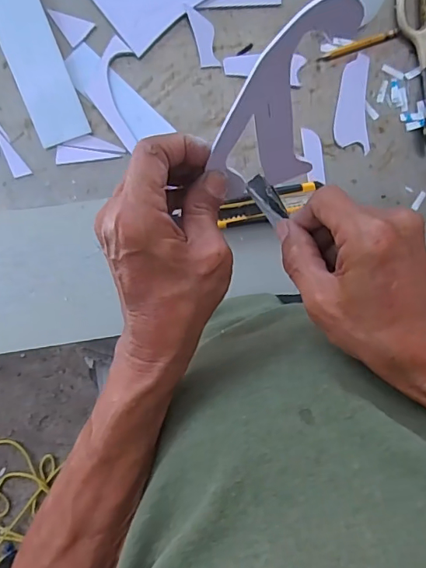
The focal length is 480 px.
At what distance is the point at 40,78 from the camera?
0.45 m

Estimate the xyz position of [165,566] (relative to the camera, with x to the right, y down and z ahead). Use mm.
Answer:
(-24, 143, 248)

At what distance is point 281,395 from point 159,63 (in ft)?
1.16

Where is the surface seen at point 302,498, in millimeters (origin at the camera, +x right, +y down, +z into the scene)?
(46, 110, 247)

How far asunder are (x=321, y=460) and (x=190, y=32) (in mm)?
412

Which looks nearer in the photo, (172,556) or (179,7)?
(172,556)

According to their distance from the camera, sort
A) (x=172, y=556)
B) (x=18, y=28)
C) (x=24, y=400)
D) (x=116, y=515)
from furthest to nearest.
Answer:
(x=24, y=400)
(x=18, y=28)
(x=116, y=515)
(x=172, y=556)

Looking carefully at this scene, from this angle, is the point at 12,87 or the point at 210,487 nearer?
the point at 210,487

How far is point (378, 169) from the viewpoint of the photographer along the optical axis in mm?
496

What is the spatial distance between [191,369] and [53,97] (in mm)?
308

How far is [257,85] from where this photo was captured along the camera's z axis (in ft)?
0.83

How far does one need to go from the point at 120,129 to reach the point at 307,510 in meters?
0.38

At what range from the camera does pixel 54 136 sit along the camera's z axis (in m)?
0.46

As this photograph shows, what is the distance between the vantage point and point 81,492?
0.949 feet

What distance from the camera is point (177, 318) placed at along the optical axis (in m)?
0.27

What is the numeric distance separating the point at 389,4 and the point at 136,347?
452 millimetres

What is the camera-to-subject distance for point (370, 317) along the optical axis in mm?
254

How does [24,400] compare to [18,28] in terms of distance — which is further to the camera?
[24,400]

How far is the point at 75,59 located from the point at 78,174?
11.0 cm

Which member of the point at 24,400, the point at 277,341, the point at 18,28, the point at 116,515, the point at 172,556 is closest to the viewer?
the point at 172,556

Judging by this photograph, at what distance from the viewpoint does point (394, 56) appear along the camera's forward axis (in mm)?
486

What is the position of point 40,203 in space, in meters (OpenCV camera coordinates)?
(-0.171, -0.080, 0.470)

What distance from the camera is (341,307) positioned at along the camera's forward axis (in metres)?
0.26
